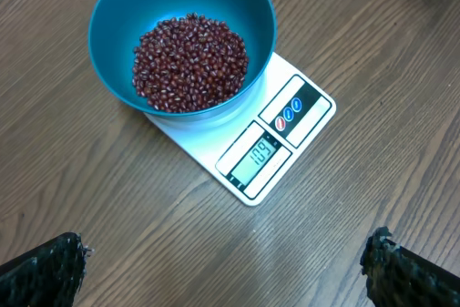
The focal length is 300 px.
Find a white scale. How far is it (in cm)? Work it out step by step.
Position in the image: (248, 143)
Edge pixels: (199, 162), (287, 63)
Size in the image = √((287 − 199)² + (162 − 63)²) = 132 px
Actual size ≈ 15.0 cm
Distance = focal length × actual size / size in the image = 300 × 15.0 / 132 = 34.1 cm
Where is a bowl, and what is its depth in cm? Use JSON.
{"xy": [137, 4], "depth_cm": 30.2}
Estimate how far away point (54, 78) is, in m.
0.366
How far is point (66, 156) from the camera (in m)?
0.340
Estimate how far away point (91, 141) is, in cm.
34.3
